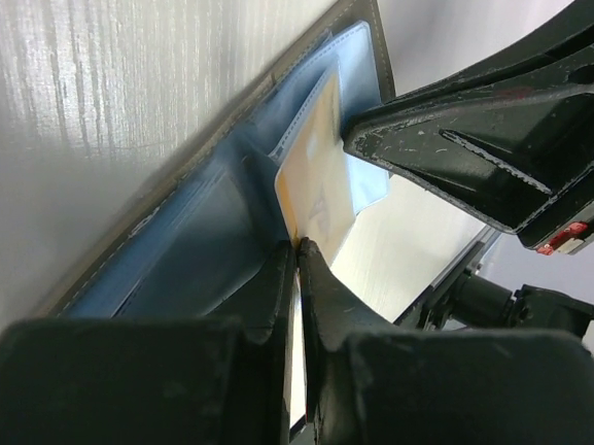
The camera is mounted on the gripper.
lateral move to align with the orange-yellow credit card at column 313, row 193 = right: 0.6 cm
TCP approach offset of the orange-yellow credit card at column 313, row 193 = 1.8 cm
